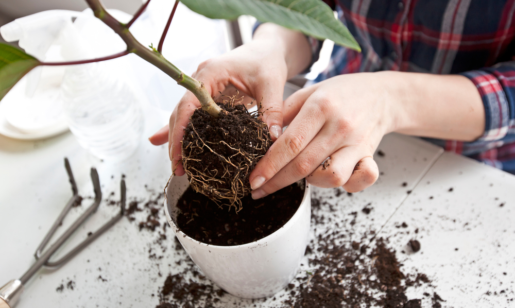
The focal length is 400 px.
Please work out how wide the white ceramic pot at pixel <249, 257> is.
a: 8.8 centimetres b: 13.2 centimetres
b
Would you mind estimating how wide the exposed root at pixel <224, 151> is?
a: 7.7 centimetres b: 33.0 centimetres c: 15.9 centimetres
a
